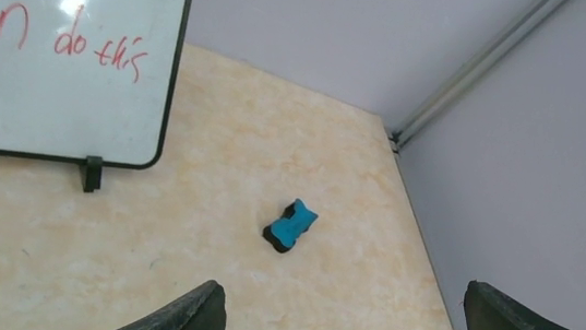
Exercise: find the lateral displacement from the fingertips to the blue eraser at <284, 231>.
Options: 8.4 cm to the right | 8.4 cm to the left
8.4 cm to the left
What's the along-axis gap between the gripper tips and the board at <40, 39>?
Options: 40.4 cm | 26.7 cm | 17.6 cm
26.7 cm
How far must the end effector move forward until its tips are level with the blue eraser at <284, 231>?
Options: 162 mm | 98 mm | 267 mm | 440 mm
267 mm
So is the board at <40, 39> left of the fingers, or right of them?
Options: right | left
left
